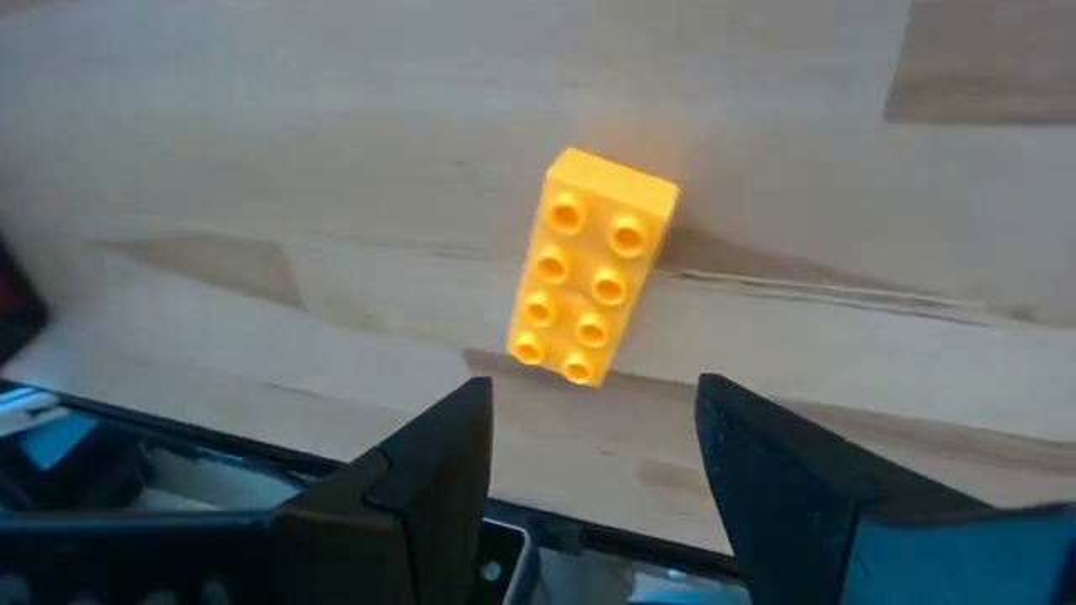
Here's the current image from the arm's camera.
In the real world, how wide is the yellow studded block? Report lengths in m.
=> About 0.032 m, judging by the image.
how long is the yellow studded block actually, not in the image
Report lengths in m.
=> 0.064 m end to end.
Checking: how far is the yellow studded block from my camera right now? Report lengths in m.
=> Its depth is about 0.137 m.
